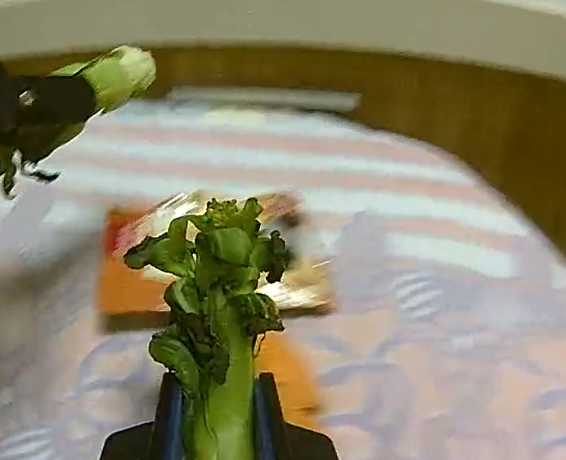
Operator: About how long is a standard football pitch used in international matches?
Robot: It is usually about 100 to 110 metres long.
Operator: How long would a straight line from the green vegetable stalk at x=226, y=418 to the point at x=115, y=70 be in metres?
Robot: 0.148
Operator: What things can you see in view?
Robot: Green vegetable stalks, a shiny orange packet, dark grippers, a patterned cloth
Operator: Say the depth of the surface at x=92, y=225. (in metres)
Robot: 0.274
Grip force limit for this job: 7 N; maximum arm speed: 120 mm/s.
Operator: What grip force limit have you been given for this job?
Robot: The grip force limit is 7 N.
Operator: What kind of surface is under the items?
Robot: They are over a pale cloth with stripes and a pinkish, bluish pattern.
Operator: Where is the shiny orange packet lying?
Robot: It is lying on the patterned cloth, behind the leafy green stalk in your gripper.
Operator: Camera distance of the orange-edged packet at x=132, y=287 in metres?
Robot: 0.220
